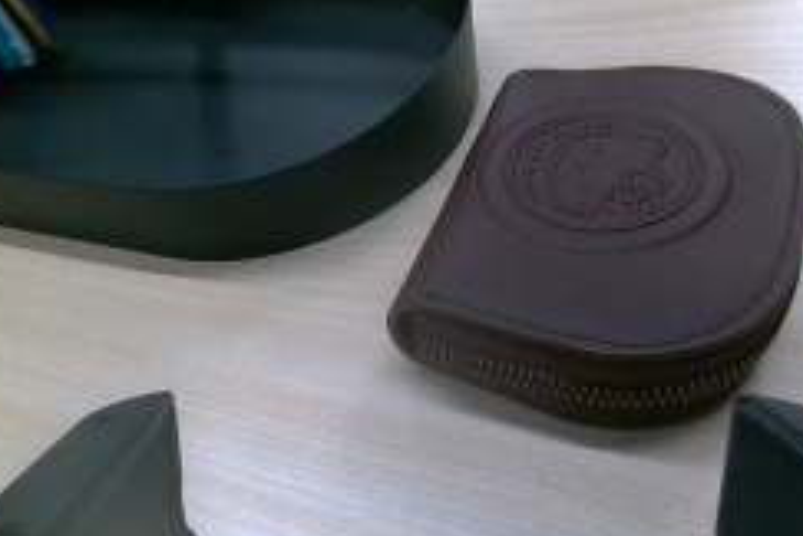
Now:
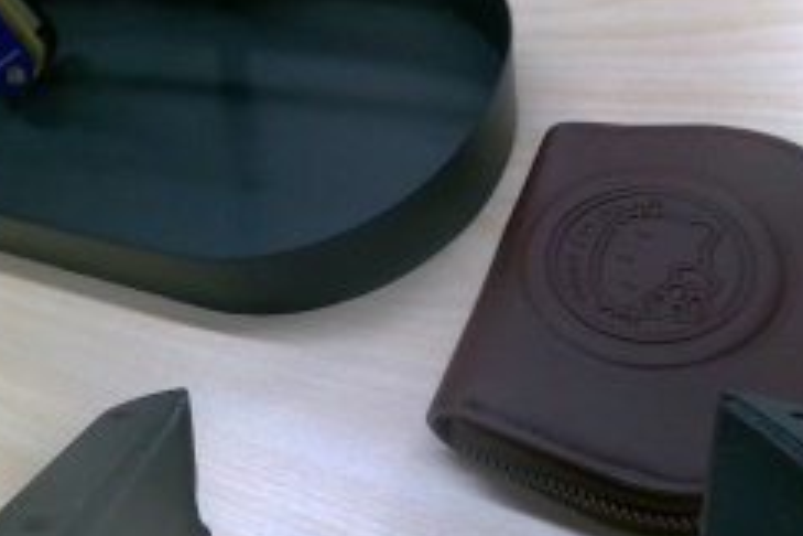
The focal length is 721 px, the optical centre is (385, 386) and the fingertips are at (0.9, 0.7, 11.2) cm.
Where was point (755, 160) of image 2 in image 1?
[699, 89]
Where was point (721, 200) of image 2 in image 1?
[668, 119]
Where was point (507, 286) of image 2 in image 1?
[466, 196]
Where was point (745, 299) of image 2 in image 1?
[694, 194]
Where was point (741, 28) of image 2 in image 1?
[686, 12]
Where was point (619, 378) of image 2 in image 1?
[576, 264]
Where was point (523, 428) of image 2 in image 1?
[482, 312]
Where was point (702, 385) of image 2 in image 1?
[656, 264]
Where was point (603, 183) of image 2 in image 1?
[557, 111]
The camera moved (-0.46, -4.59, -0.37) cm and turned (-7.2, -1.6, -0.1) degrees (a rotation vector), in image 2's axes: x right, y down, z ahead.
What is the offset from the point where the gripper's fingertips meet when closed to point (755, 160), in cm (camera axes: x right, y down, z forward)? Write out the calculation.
Match in image 1: (699, 89)
Lens distortion: small
Without the rotation = (699, 89) rotated by (7.2, 1.6, 0.1) degrees = (745, -28)
Parallax in y = -28 − 160 = -188 px
Pixels from centre = -28 − 386 = -414 px
Depth = (focal length × move down − pixels from centre × move ahead) ÷ parallax = (721 × (-4.59) − (-414) × (-0.37)) ÷ (-188) = (-3309.39 − 153.18) ÷ (-188) = -3462.57 ÷ (-188) = 18.4 cm
Right of the camera = (x − centre x) × depth ÷ focal length = (755 − 385) × 18.4 ÷ 721 = 9.4 cm
Down from the camera = (y − centre y) × depth ÷ focal length = (160 − 386) × 18.4 ÷ 721 = -5.8 cm
Offset = (right, down, depth) − fingertips = (9.4, -5.8, 18.4) − (0.9, 0.7, 11.2) = (8.5, -6.5, 7.2) cm
Would the fingertips close on that exact spot? no
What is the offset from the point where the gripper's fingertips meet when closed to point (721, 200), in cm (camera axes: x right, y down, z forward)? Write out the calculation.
Match in image 1: (668, 119)
Lens distortion: small
Without the rotation = (668, 119) rotated by (7.2, 1.6, 0.1) degrees = (709, 7)
Parallax in y = 7 − 200 = -193 px
Pixels from centre = 7 − 386 = -379 px
Depth = (focal length × move down − pixels from centre × move ahead) ÷ parallax = (721 × (-4.59) − (-379) × (-0.37)) ÷ (-193) = (-3309.39 − 140.23) ÷ (-193) = -3449.62 ÷ (-193) = 17.9 cm
Right of the camera = (x − centre x) × depth ÷ focal length = (721 − 385) × 17.9 ÷ 721 = 8.3 cm
Down from the camera = (y − centre y) × depth ÷ focal length = (200 − 386) × 17.9 ÷ 721 = -4.6 cm
Offset = (right, down, depth) − fingertips = (8.3, -4.6, 17.9) − (0.9, 0.7, 11.2) = (7.4, -5.3, 6.7) cm
Would the fingertips close on that exact spot? no
